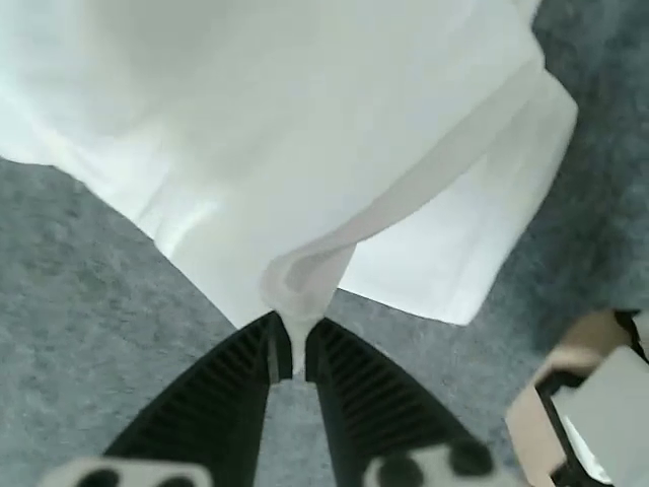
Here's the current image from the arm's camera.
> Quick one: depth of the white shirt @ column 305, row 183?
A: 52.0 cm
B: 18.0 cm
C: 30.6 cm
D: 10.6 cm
B: 18.0 cm
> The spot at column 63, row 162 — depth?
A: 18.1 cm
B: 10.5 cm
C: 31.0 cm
A: 18.1 cm
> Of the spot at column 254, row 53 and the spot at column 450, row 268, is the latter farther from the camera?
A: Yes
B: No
A: Yes
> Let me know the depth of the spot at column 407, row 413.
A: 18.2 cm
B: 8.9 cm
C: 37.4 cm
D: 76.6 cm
B: 8.9 cm
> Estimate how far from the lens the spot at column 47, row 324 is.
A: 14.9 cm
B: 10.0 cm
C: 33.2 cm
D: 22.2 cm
D: 22.2 cm
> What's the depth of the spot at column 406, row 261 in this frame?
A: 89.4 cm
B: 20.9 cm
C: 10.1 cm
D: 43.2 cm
B: 20.9 cm
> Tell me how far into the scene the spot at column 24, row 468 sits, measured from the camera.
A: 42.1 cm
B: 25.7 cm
B: 25.7 cm
